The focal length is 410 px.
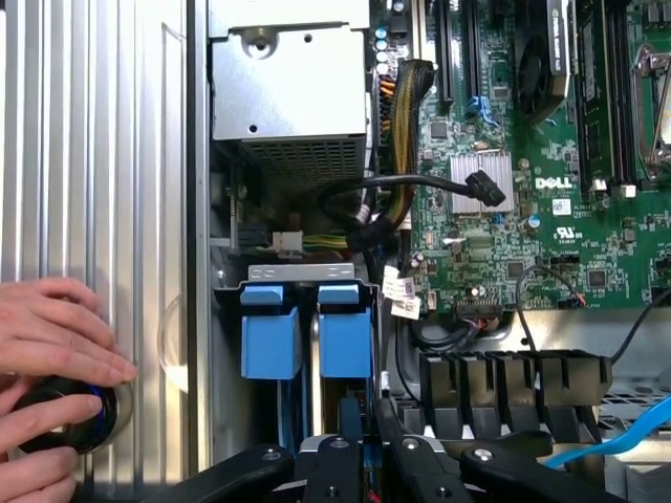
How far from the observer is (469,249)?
12.13 inches

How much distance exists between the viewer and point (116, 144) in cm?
35.5

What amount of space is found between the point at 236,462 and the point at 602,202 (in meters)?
0.316

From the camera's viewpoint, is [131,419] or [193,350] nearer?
[193,350]

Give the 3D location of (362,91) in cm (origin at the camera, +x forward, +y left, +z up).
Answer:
(16.8, -1.1, 6.7)

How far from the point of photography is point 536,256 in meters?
0.306

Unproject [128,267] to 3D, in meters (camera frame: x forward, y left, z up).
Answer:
(0.349, 0.175, -0.010)

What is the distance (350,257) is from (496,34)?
0.704ft

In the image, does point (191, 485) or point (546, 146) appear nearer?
point (191, 485)

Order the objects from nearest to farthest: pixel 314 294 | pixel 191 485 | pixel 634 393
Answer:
pixel 191 485
pixel 314 294
pixel 634 393

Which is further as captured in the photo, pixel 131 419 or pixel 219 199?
pixel 131 419

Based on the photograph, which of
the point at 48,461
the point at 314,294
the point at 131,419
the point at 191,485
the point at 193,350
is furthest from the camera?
the point at 131,419

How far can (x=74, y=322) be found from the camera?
11.92 inches

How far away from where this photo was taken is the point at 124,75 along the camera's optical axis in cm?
35.7

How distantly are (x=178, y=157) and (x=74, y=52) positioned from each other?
13.5 centimetres

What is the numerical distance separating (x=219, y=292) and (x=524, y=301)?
23.1 cm

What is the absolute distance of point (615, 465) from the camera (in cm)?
21.7

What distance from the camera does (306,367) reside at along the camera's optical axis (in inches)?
7.25

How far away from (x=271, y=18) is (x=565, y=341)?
11.85 inches

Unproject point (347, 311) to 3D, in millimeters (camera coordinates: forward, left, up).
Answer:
(174, -5, -23)

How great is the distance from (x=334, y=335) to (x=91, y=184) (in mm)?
293

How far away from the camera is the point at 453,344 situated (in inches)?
11.65

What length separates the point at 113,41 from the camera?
35.9 centimetres
